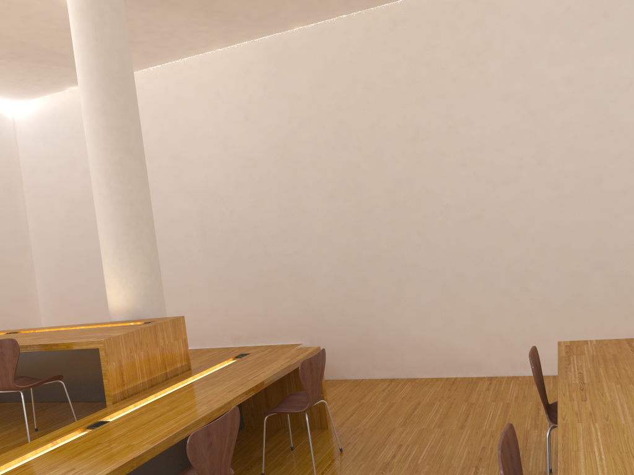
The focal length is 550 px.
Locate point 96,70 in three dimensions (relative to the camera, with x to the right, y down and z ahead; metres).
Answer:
(-1.68, -1.27, 4.17)

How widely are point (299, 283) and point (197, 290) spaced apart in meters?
1.24

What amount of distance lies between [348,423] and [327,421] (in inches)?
6.6

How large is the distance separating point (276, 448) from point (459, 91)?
10.8 ft

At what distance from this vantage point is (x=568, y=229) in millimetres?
4497

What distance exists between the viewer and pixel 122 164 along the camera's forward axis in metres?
4.20

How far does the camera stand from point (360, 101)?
16.9 ft

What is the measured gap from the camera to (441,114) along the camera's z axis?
486cm

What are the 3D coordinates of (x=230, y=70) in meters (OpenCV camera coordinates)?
(-0.90, -1.73, 5.69)

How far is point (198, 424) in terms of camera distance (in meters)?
2.69

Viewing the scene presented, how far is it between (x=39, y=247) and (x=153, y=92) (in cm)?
257

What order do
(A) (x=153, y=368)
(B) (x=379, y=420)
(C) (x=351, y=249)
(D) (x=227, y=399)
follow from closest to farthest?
(D) (x=227, y=399) → (A) (x=153, y=368) → (B) (x=379, y=420) → (C) (x=351, y=249)

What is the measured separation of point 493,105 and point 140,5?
308 centimetres

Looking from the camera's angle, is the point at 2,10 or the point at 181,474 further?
the point at 2,10

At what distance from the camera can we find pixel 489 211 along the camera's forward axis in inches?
186

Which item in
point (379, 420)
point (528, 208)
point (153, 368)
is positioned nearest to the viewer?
point (153, 368)

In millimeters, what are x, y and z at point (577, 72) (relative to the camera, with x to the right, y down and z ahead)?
(2090, -1325, 4408)

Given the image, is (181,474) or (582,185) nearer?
(181,474)

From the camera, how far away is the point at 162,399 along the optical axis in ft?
10.4

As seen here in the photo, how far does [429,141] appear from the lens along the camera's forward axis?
4.91 metres

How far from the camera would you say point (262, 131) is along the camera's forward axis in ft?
18.3

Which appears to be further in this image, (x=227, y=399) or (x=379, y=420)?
(x=379, y=420)

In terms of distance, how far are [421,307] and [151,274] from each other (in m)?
2.39
